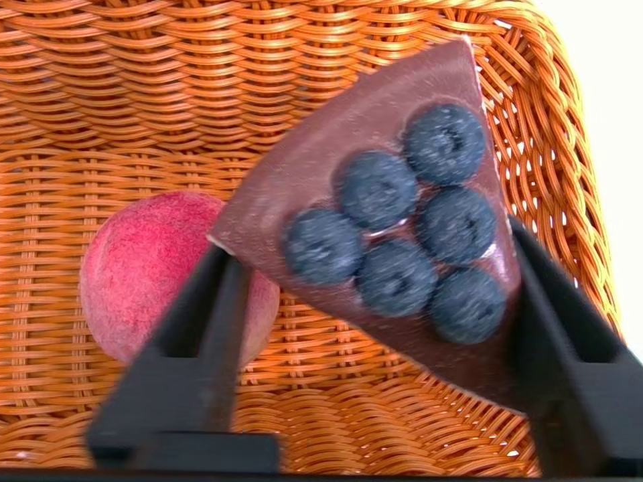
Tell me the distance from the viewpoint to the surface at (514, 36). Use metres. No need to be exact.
0.18 m
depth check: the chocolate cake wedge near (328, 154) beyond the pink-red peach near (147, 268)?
no
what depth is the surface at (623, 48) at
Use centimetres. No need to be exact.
27 cm
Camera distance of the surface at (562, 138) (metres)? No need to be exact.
0.17 m
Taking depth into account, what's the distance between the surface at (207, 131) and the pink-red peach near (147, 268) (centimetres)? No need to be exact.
9 cm
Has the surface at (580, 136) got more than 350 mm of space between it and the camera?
no
